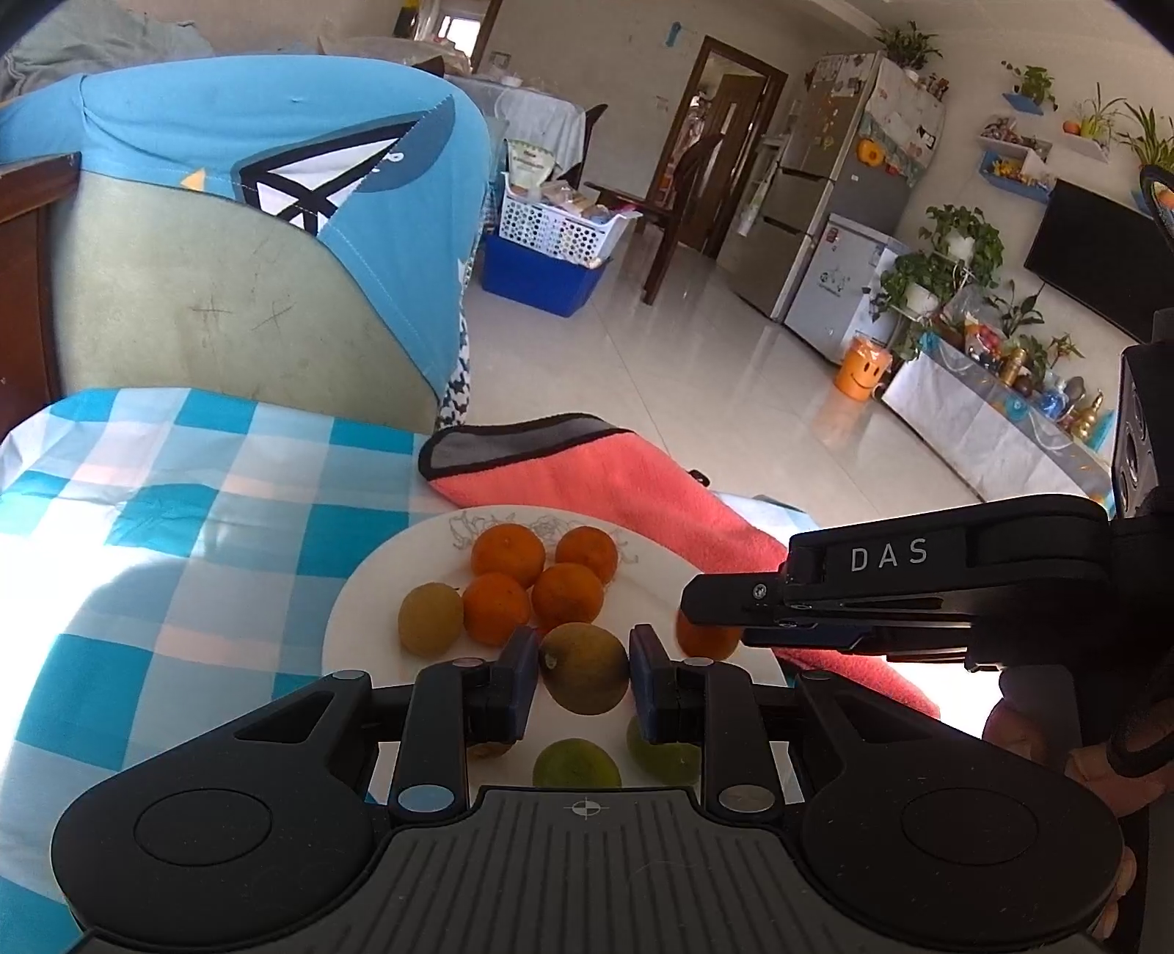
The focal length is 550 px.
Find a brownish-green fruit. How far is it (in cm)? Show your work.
Pixel: (585, 666)
Endpoints: (584, 623), (584, 715)
Span in the image = 715 - 623 = 92 px
Real span ≈ 2.4 cm
Distance from the camera = focal length * real span / span in the image = 550 * 2.4 / 92 = 14.3 cm
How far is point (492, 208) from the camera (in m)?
1.548
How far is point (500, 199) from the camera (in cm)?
153.6
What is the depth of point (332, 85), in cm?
21.7
